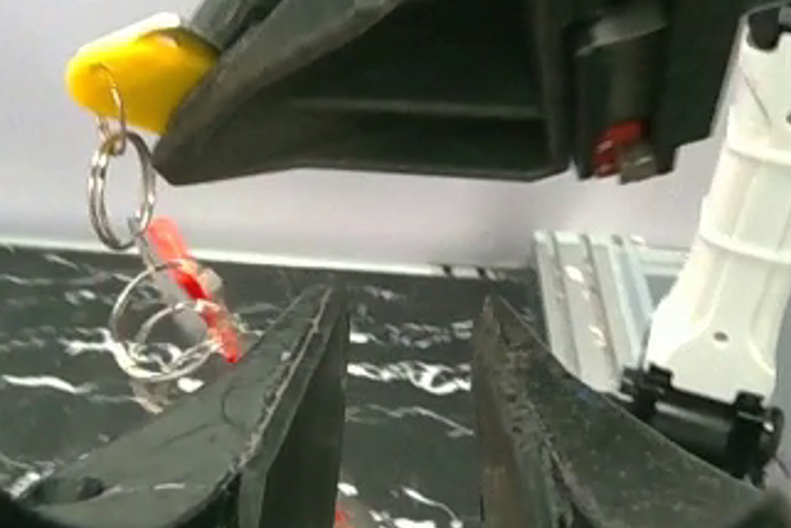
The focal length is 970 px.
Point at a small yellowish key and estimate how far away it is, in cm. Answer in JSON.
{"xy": [134, 75], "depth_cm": 17.0}
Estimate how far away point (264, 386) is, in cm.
10.0
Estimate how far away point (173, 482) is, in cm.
7.5
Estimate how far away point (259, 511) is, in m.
0.077
